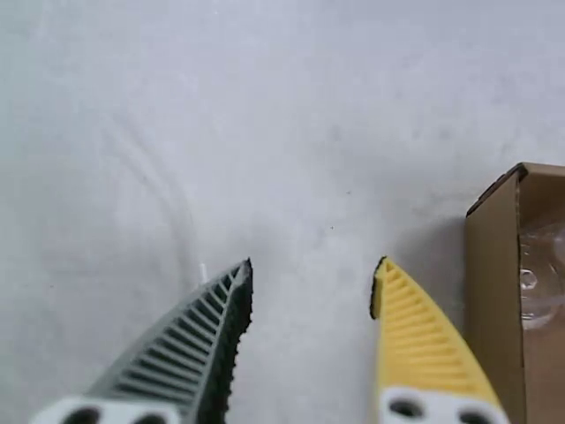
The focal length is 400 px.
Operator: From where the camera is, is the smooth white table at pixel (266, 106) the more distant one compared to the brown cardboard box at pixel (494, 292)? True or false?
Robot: true
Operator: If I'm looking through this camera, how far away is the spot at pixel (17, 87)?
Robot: 24.6 centimetres
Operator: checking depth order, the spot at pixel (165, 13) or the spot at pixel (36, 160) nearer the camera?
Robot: the spot at pixel (36, 160)
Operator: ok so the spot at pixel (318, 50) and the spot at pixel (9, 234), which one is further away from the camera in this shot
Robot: the spot at pixel (318, 50)
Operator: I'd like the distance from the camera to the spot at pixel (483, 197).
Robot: 18.4 centimetres
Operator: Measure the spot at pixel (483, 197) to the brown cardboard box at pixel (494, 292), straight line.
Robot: 4.9 centimetres
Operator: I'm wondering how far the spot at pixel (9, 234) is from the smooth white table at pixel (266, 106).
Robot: 15.2 centimetres
